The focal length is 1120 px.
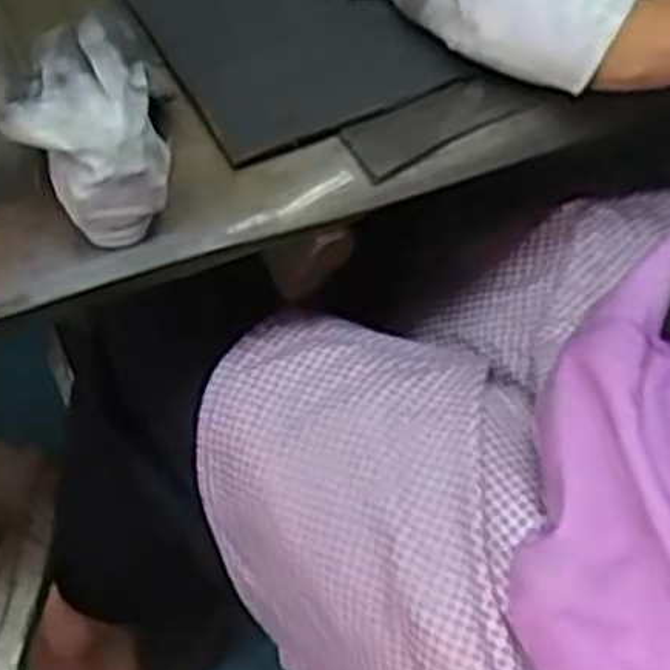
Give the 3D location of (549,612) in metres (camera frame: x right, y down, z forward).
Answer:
(0.082, 0.109, 0.455)

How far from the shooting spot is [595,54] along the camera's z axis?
543 mm

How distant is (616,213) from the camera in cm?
64.4

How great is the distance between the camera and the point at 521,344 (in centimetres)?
66.0

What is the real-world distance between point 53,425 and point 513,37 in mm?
506

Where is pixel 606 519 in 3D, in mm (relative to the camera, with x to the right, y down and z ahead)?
(102, 72, 454)

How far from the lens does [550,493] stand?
468 millimetres

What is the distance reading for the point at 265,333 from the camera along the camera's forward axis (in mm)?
617

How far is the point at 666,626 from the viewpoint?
1.435ft

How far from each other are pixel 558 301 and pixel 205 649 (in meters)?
0.653

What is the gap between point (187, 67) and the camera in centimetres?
70.9

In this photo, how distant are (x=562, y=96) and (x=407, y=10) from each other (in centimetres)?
8.6

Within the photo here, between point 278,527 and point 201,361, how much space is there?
127mm

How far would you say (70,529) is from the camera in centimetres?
84.4

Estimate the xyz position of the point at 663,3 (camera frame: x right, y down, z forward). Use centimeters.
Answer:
(14.6, -15.0, 54.3)

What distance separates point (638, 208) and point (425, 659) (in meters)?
0.285

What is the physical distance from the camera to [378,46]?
76.3cm
